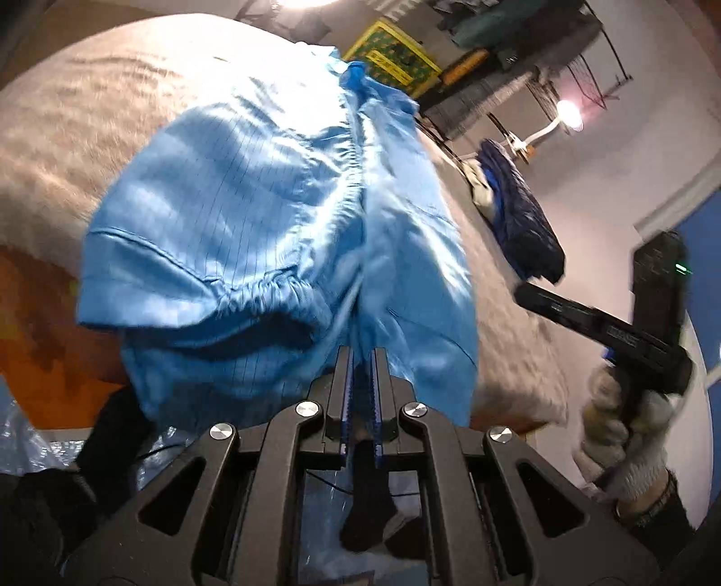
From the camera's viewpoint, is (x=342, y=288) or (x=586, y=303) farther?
(x=586, y=303)

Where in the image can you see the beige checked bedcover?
(67, 135)

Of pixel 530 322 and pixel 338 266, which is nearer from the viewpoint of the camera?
pixel 338 266

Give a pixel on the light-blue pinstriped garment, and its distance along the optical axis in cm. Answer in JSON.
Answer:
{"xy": [280, 216], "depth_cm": 17.0}

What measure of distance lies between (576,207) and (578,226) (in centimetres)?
13.5

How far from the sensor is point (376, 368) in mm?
108

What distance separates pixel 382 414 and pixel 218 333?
0.069m

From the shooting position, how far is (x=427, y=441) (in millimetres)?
66

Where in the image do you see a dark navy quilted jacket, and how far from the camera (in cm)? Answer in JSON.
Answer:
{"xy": [522, 211], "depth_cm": 50.7}

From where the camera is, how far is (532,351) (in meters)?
0.394

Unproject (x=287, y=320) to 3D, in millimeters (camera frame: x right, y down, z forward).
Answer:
(-31, 15, 112)

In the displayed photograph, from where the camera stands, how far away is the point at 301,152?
0.212 meters

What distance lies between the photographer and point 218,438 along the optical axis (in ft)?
0.202

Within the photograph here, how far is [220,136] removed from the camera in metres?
0.147

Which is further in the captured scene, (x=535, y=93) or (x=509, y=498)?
(x=535, y=93)

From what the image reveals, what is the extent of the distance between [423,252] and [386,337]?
0.225 ft

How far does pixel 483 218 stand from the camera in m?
0.560

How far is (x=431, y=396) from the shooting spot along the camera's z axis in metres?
0.145

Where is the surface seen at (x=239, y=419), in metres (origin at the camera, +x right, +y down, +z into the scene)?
(-0.054, 0.059, 0.102)

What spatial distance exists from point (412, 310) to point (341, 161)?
154 mm
